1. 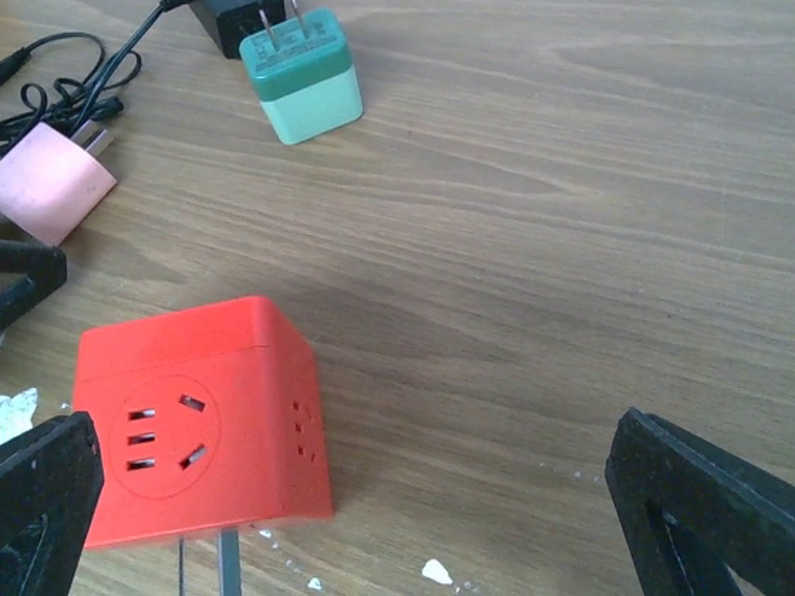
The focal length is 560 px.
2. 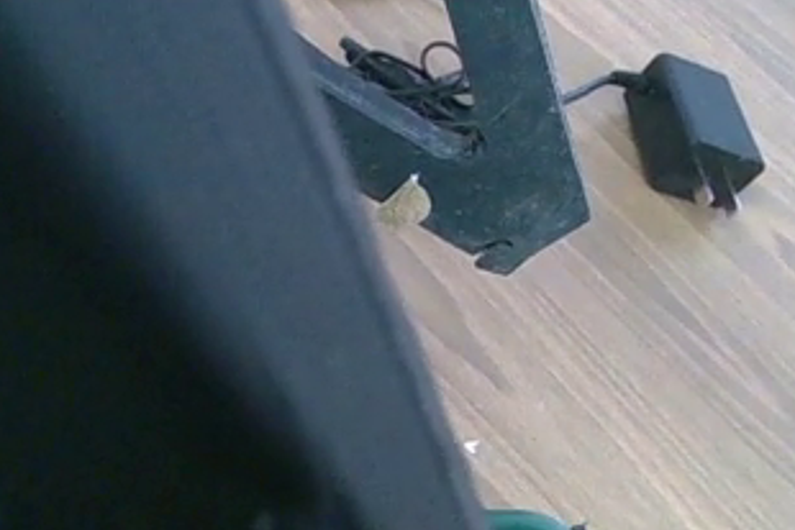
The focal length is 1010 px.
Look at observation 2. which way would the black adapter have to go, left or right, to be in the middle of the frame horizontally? Left.
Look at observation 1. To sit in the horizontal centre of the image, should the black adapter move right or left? Right.
